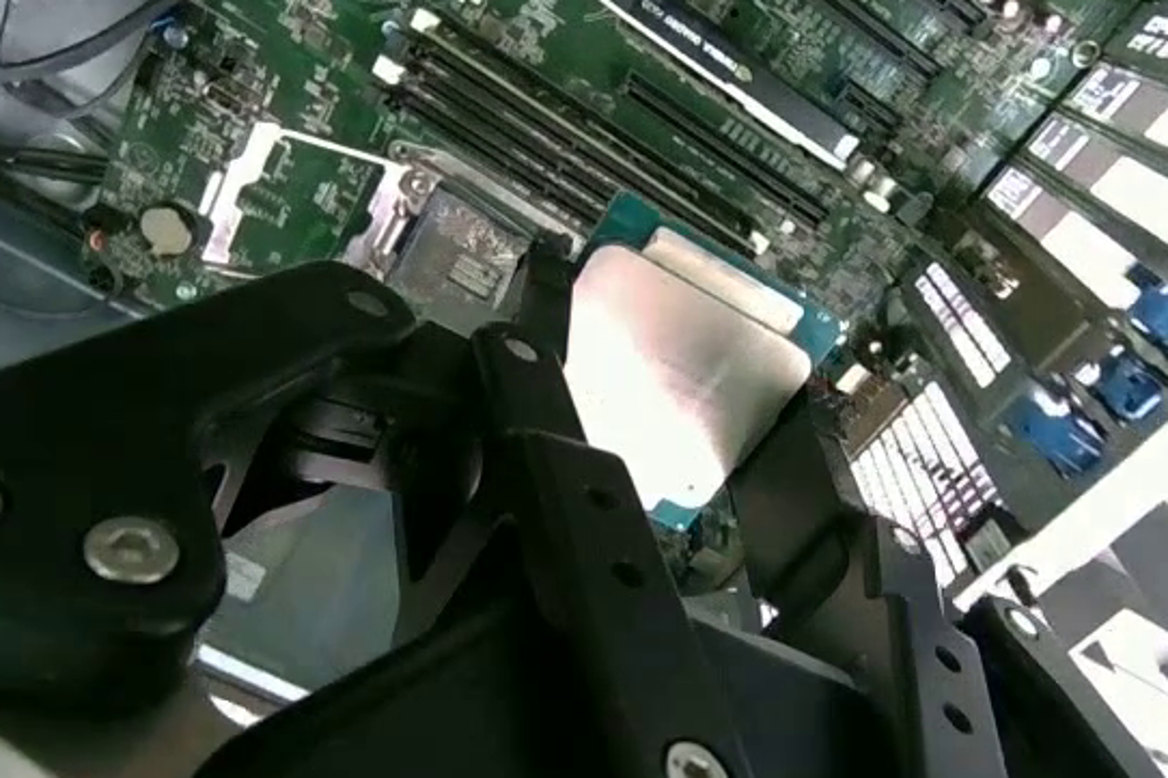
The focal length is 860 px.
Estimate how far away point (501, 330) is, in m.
0.11
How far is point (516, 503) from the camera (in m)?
0.09
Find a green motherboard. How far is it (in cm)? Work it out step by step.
Pixel: (438, 63)
Edge pixels: (128, 113), (1041, 113)
Size in pixels = 1041 − 128 = 913 px
Real size ≈ 33.9 cm
Distance from the camera = focal length × real size ÷ size in pixels = 860 × 33.9 ÷ 913 = 31.9 cm
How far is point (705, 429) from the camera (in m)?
0.15
